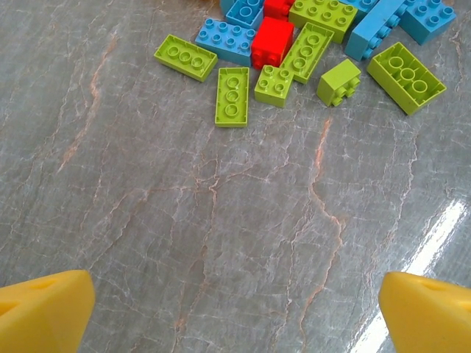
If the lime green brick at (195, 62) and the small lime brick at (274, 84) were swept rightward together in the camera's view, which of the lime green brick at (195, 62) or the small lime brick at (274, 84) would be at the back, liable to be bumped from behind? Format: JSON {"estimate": "the lime green brick"}
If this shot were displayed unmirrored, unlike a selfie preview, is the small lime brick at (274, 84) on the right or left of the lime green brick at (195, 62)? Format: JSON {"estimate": "right"}
